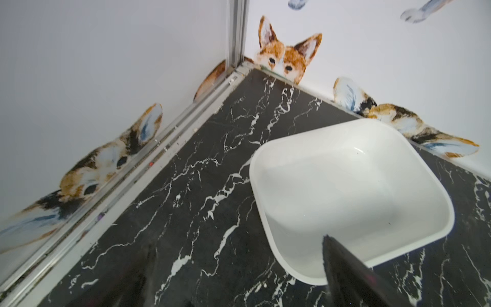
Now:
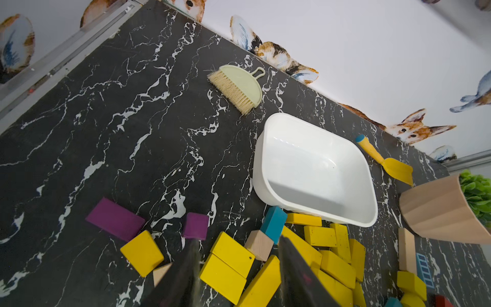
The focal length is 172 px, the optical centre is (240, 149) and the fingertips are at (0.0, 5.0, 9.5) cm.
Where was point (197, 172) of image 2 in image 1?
[286, 293]
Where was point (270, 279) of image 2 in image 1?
out of view
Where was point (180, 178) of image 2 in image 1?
[264, 298]
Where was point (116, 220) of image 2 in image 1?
out of view
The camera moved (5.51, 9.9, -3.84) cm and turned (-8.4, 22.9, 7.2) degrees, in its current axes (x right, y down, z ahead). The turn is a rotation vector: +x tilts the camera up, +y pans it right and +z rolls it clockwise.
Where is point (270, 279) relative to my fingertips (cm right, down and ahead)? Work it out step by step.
Match in image 1: out of view, so can't triangulate
Estimated depth: about 24.2 cm
Right of the camera: about 4.2 cm
Down from the camera: about 17.1 cm
Offset = (right, down, depth) - fingertips = (4.2, 17.1, 24.2) - (0.0, 5.0, 9.5) = (4.2, 12.1, 14.7) cm
Is that point where the fingertips would close? no
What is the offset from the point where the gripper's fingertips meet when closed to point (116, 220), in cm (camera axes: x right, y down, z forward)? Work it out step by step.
Match in image 1: out of view, so can't triangulate
Estimated depth: about 21.3 cm
Right of the camera: about -15.3 cm
Down from the camera: about 8.2 cm
Offset = (right, down, depth) - fingertips = (-15.3, 8.2, 21.3) - (0.0, 5.0, 9.5) = (-15.3, 3.2, 11.8) cm
Is that point where the fingertips would close? no
